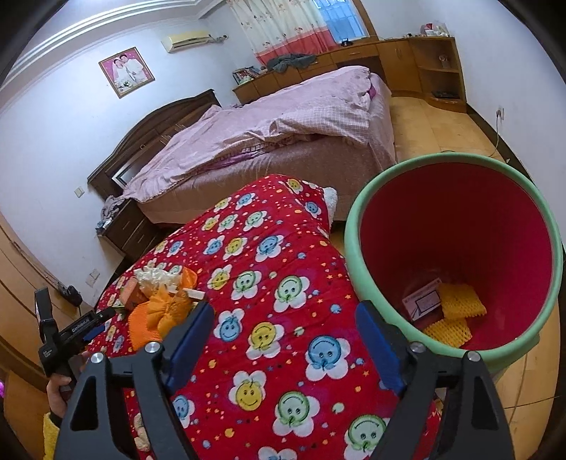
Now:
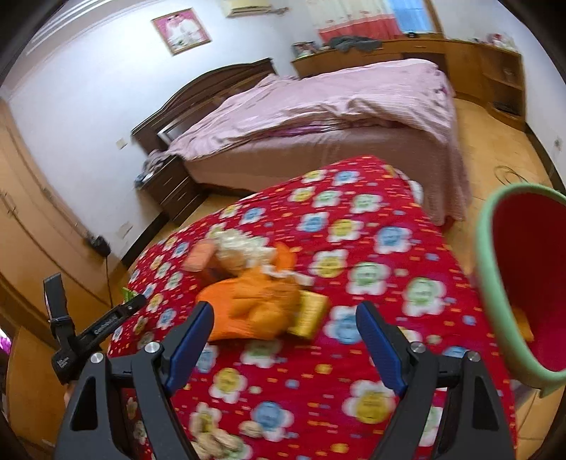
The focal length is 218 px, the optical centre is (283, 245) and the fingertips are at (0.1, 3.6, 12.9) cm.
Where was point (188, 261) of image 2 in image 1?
[122, 294]
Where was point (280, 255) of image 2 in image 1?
[184, 278]
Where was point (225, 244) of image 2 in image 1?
[141, 276]
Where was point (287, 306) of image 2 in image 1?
[176, 313]
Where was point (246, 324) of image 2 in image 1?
[156, 333]
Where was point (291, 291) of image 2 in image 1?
[180, 302]
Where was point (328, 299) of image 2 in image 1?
[215, 307]
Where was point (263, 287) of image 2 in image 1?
[165, 303]
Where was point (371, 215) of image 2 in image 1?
[257, 230]
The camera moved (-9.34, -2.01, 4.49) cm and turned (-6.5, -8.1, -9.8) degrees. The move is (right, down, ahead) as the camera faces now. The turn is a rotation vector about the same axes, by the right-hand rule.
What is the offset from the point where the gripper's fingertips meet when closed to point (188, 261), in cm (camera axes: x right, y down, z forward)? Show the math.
Match in image 1: (122, 294)
Lens distortion: too large to triangulate
Depth ≈ 26.4 cm
Right of the camera ≈ -12.5 cm
Down from the camera ≈ 2.0 cm
Offset = (right, down, depth) - fingertips = (-12.5, 2.0, 26.4) - (0.1, 3.6, 12.9) = (-12.6, -1.6, 13.5) cm
Would closing now pinch that exact spot? no
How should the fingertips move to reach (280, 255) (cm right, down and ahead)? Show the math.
Match in image 1: (184, 278)
Lens distortion: too large to triangulate
Depth ≈ 24.7 cm
Right of the camera = (x - centre x) × depth / focal length = (280 - 283) × 24.7 / 218 = -0.3 cm
Down from the camera = (y - centre y) × depth / focal length = (255 - 245) × 24.7 / 218 = 1.1 cm
Offset = (right, down, depth) - fingertips = (-0.3, 1.1, 24.7) - (0.1, 3.6, 12.9) = (-0.4, -2.5, 11.8) cm
Would closing now pinch that exact spot? no
